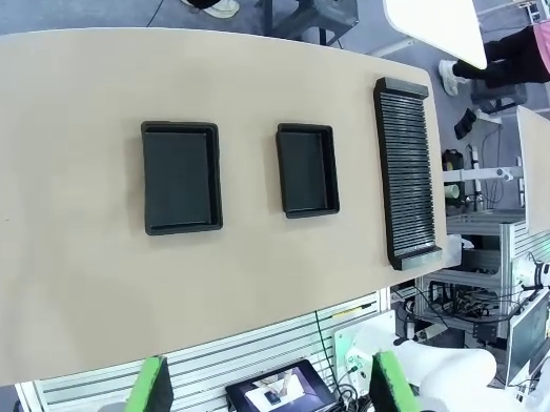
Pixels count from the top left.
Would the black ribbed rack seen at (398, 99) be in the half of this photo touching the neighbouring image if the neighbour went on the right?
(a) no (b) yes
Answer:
(b)
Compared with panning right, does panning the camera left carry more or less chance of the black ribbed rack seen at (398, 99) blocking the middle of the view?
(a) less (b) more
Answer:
(a)
